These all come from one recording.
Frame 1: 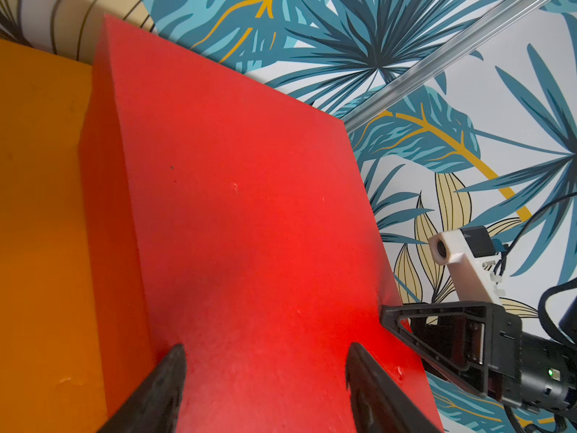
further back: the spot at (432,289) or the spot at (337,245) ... The spot at (432,289)
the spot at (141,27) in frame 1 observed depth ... 23.5 centimeters
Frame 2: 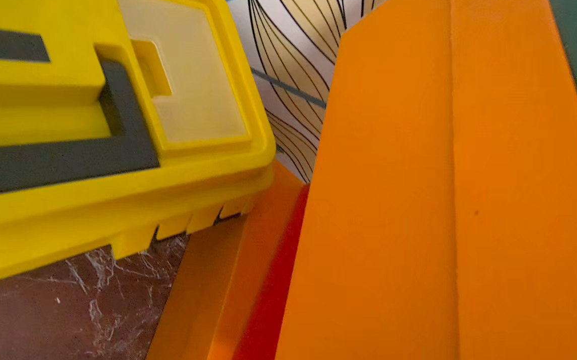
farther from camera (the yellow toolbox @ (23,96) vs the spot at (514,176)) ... The yellow toolbox @ (23,96)
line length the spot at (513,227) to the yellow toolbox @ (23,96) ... 21.0 centimeters
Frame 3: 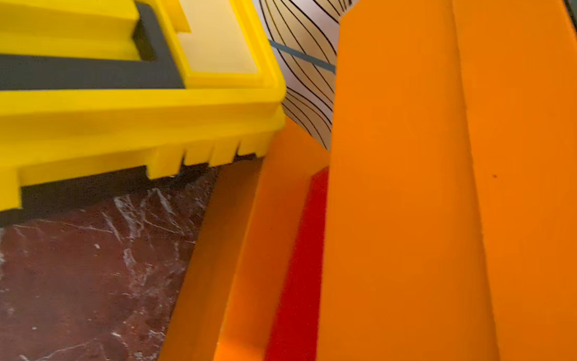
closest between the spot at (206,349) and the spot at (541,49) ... The spot at (541,49)
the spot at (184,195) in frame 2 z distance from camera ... 22.5 centimeters
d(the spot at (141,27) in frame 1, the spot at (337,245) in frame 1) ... 28.2 centimeters
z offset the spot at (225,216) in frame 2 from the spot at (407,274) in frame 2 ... 15.2 centimeters
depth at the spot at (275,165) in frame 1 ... 19.3 centimeters
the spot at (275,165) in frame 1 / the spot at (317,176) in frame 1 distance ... 5.4 centimeters
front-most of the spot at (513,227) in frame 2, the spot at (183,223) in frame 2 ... The spot at (513,227) in frame 2
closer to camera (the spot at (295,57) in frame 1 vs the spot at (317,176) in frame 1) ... The spot at (317,176) in frame 1
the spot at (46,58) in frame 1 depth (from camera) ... 18.8 centimeters
